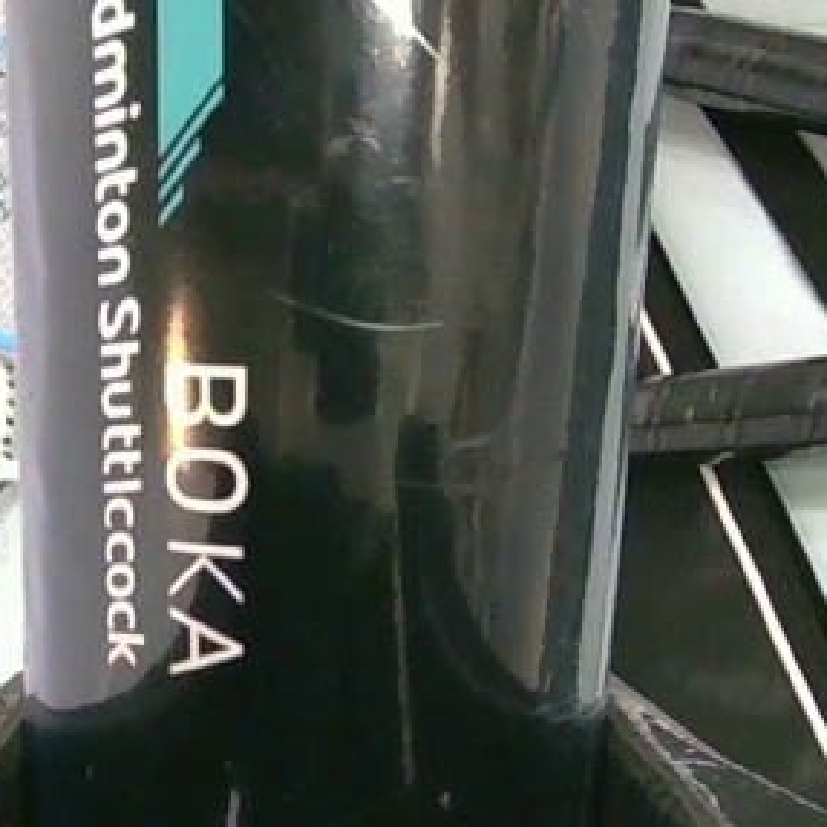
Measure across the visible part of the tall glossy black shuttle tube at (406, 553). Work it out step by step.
Physical span ≈ 5.7 cm
Edge pixels: (27, 553), (615, 553)
Span in pixels = 615 - 27 = 588 px
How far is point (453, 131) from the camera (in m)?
0.087
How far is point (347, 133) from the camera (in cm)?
8.6
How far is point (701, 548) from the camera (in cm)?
31.0
